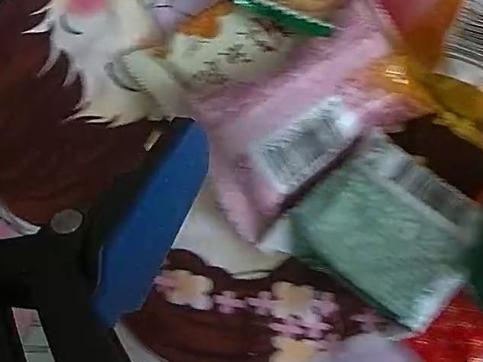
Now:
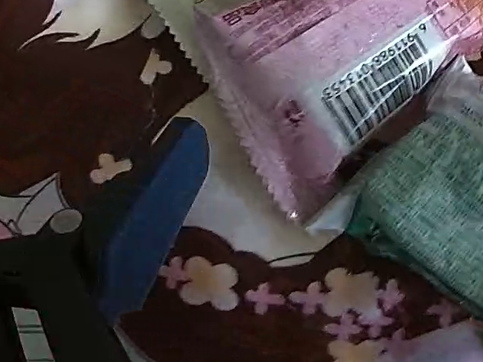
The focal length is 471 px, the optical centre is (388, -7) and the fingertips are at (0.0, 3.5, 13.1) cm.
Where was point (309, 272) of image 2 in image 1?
[262, 283]
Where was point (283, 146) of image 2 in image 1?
[240, 188]
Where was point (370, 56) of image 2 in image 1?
[292, 123]
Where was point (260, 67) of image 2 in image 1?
[221, 134]
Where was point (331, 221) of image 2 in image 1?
[276, 243]
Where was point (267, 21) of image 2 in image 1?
[225, 102]
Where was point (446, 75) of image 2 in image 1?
[363, 140]
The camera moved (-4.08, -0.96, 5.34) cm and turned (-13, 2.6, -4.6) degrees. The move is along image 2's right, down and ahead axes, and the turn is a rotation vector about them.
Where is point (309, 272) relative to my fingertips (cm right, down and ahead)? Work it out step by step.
Match in image 1: (262, 283)
Lens distortion: too large to triangulate
Depth by eye: about 11.8 cm
Right of the camera: about -2.3 cm
Down from the camera: about 8.1 cm
Offset = (right, down, depth) - fingertips = (-2.3, 8.1, 11.8) - (0.0, 3.5, 13.1) = (-2.3, 4.6, -1.3) cm
Is that point where the fingertips would close? no
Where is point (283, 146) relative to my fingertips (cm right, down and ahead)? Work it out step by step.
Match in image 1: (240, 188)
Lens distortion: too large to triangulate
Depth by eye: about 11.9 cm
Right of the camera: about -2.8 cm
Down from the camera: about 4.1 cm
Offset = (right, down, depth) - fingertips = (-2.8, 4.1, 11.9) - (0.0, 3.5, 13.1) = (-2.8, 0.6, -1.2) cm
Is that point where the fingertips would close? maybe
